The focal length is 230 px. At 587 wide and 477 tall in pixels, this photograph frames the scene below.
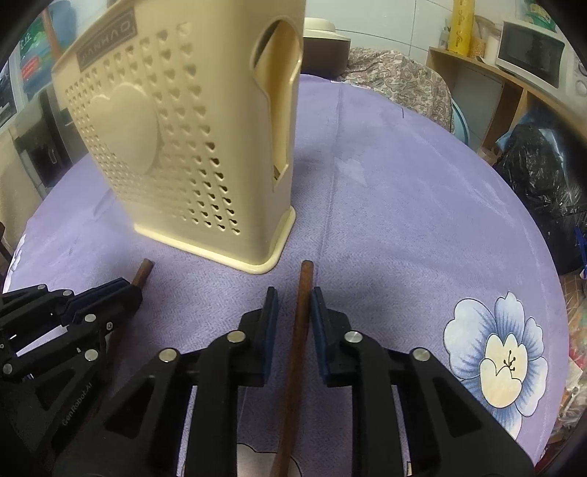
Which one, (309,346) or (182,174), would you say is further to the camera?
(309,346)

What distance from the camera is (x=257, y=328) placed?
85mm

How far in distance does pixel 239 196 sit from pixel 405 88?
2.160ft

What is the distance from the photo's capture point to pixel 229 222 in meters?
0.107

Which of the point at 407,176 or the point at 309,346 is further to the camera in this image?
the point at 407,176

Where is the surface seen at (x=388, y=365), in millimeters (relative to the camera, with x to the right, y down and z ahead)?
(33, 45, 64)

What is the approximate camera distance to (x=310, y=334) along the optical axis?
11.5 centimetres

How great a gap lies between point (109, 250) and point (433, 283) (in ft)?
0.836

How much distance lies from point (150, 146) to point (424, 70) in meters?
0.728

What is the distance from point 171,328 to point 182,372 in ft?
0.212

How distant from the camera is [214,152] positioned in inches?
2.85

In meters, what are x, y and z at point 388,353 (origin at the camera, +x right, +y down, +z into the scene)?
(0.035, 0.043, 0.070)

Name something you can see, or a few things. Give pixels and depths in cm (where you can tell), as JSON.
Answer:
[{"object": "brown wooden chopstick", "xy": [145, 272], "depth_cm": 13.2}, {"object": "cream plastic utensil holder", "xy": [176, 146], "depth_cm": 7.4}, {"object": "microwave", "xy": [531, 51]}, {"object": "black plastic bag", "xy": [542, 175]}]

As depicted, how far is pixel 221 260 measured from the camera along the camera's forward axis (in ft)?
0.458

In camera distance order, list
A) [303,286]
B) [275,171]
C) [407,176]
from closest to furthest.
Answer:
[275,171], [303,286], [407,176]

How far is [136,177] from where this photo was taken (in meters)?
0.099

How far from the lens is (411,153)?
22.8 centimetres

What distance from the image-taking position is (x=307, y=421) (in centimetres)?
8.5
